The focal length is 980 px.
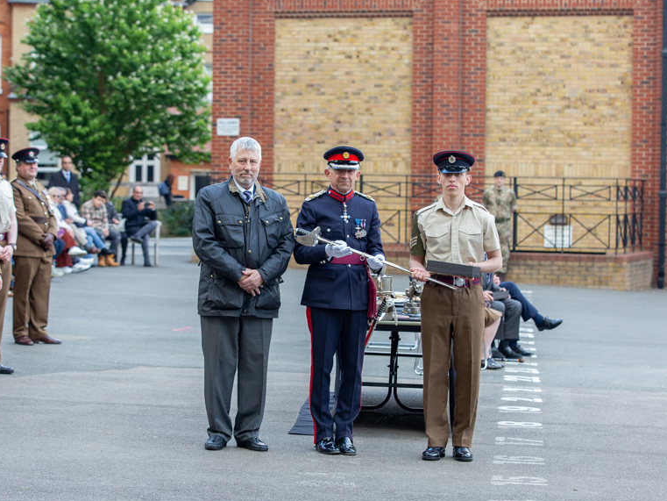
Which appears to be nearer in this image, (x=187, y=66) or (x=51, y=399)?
(x=51, y=399)

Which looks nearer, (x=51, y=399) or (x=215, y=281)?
(x=215, y=281)

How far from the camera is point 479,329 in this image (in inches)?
263

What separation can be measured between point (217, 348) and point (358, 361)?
0.97m

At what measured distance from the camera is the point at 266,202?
22.3ft

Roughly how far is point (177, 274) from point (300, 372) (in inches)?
392

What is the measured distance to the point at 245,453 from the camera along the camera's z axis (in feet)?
21.5

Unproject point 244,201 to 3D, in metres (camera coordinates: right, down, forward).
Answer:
(-0.61, -0.34, 6.72)

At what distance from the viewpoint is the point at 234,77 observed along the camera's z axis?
21.3 m

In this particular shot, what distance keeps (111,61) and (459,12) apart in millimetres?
20708

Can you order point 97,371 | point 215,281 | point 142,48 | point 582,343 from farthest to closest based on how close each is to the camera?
point 142,48 > point 582,343 > point 97,371 > point 215,281

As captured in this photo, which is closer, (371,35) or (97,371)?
(97,371)

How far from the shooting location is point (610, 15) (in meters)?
20.4

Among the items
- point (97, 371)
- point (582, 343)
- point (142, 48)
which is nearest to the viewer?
point (97, 371)

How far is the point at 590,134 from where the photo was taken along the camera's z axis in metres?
20.5

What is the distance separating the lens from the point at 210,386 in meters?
6.68

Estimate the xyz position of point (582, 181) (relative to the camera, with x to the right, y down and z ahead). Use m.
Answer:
(5.18, -1.44, 20.49)

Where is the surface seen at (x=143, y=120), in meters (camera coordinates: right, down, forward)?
(-7.57, -5.16, 39.06)

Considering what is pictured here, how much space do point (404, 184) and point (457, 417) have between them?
14549 millimetres

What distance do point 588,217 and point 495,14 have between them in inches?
184

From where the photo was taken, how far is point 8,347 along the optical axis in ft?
35.0

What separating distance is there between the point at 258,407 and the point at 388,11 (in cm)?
1558

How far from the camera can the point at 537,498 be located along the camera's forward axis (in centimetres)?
568
